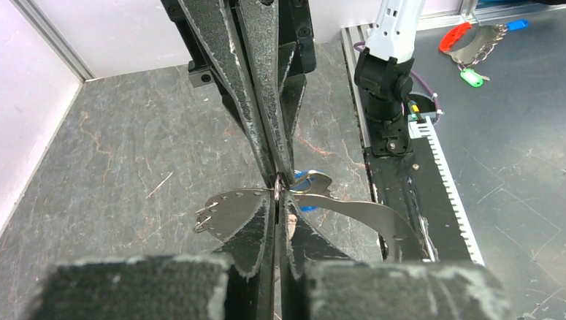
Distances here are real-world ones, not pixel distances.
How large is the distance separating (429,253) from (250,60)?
42.8cm

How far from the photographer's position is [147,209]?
0.58 metres

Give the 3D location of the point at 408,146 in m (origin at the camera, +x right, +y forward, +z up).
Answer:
(0.220, 0.552, 0.024)

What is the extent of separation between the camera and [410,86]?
1.697 feet

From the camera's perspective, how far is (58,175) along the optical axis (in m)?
0.67

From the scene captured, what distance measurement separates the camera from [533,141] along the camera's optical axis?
0.53 meters

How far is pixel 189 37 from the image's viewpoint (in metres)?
0.17

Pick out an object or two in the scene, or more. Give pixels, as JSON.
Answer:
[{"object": "keyring", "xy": [361, 212]}]

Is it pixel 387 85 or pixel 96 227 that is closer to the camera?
pixel 387 85

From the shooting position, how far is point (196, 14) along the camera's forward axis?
132 mm

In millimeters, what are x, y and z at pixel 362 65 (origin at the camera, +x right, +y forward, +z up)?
(129, 511, 153)

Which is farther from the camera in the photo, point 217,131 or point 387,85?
point 217,131

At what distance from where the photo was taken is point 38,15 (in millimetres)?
745

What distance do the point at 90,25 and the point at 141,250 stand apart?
59.9cm

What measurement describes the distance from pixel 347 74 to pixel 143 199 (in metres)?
0.50

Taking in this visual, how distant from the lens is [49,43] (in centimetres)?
79.3

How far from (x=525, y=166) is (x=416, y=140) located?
0.551ft

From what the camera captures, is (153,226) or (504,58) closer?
(153,226)
